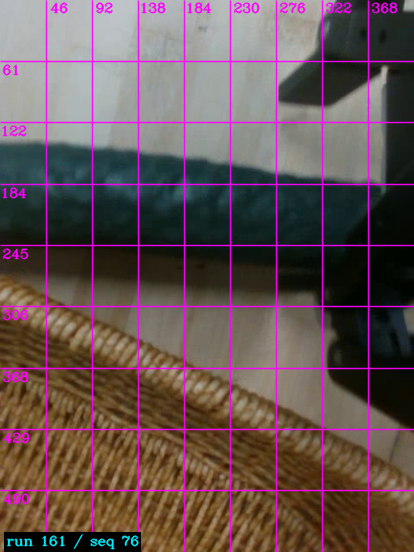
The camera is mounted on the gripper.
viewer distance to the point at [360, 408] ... 8.4 inches
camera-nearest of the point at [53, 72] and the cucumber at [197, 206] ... the cucumber at [197, 206]
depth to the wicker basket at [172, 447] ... 8.3 inches
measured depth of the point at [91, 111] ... 8.4 inches
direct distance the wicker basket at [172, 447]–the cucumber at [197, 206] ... 4.0 inches
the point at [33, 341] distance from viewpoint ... 8.1 inches
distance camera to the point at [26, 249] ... 8.5 inches
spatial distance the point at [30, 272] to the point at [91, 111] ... 2.8 inches
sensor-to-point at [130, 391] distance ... 8.1 inches
